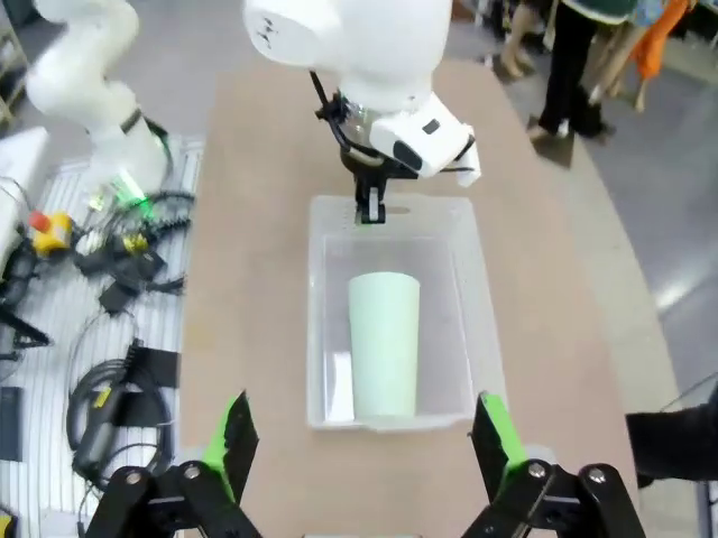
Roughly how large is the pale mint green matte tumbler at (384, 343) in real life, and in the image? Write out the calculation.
Physical size ≈ 15.3 cm
Opposite edges: (384, 272), (384, 418)
Size in pixels = 418 − 272 = 146 px
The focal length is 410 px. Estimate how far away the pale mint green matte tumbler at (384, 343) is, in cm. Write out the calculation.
Depth = focal length × physical size / size in pixels = 410 × 15.3 / 146 = 43.0 cm
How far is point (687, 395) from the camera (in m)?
1.297
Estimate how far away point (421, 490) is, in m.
0.426
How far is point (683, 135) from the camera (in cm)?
210.3
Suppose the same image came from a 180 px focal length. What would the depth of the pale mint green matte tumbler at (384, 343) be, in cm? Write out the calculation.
Depth = focal length × physical size / size in pixels = 180 × 15.3 / 146 = 18.9 cm
